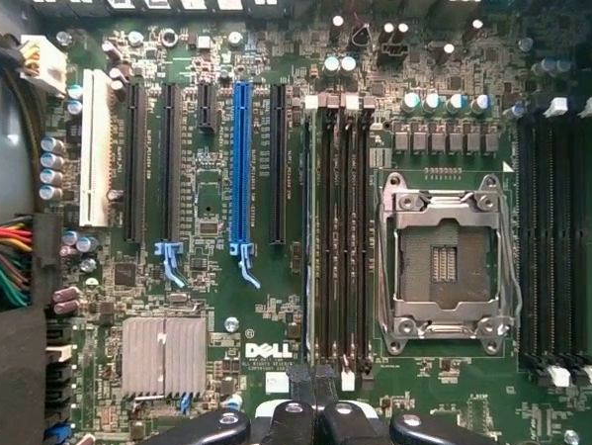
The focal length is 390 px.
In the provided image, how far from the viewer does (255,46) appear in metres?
0.23

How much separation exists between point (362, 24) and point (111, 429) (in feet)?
0.87

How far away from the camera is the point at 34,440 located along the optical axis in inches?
7.35

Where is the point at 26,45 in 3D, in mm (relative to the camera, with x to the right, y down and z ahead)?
(-139, -91, 197)

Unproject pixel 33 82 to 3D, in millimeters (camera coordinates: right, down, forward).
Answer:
(-142, -76, 208)

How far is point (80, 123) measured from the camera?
0.22 meters

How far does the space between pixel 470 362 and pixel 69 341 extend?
0.23 meters

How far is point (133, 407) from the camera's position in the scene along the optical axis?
0.22 metres

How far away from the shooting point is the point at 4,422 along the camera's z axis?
6.58 inches

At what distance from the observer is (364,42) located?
21.8 cm

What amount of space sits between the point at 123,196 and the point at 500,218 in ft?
0.70

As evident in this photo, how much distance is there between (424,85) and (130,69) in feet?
0.57

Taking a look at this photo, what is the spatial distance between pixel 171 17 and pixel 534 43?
0.708 ft

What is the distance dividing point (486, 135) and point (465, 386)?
0.14 meters

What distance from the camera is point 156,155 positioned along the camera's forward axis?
22.5 centimetres

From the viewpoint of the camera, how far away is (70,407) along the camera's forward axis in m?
0.22

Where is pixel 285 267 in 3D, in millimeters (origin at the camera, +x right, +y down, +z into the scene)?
(-6, 26, 223)

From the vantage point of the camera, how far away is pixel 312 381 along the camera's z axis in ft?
0.41
